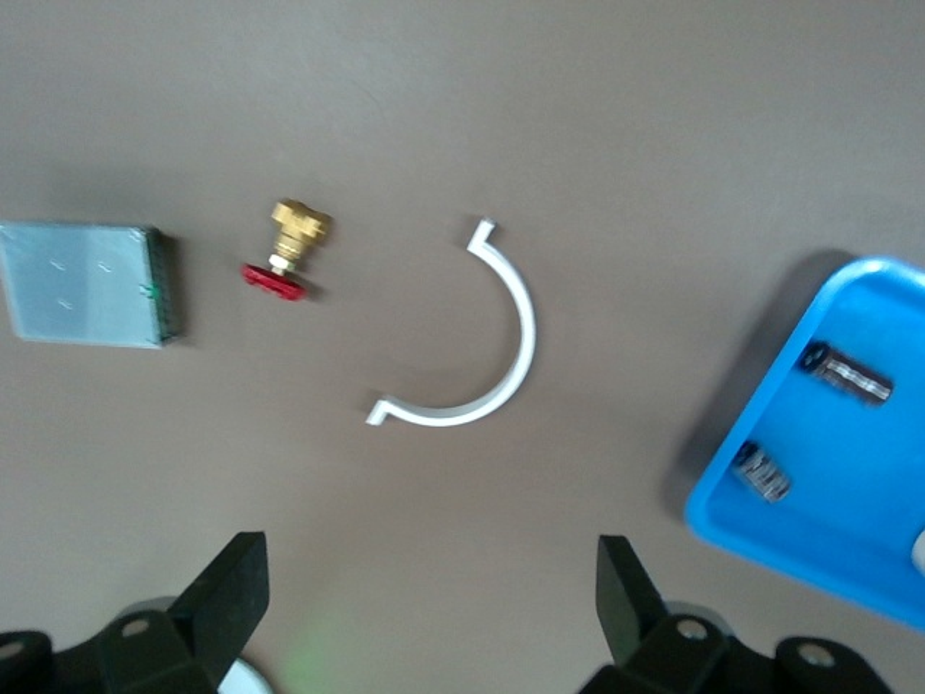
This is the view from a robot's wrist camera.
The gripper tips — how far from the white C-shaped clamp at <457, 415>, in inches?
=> 12.3 in
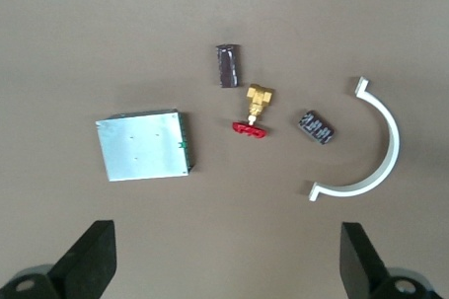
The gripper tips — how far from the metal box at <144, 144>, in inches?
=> 17.4 in
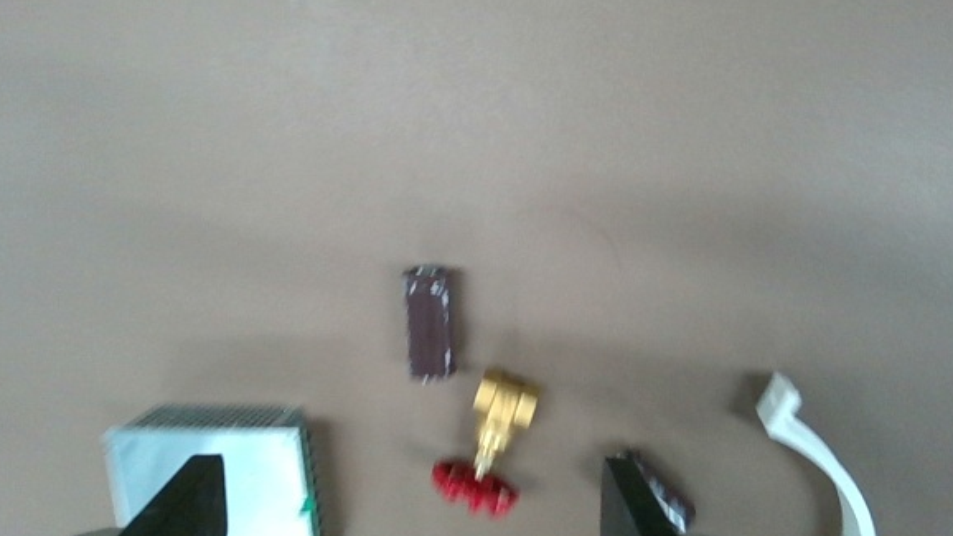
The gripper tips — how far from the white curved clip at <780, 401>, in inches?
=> 9.7 in
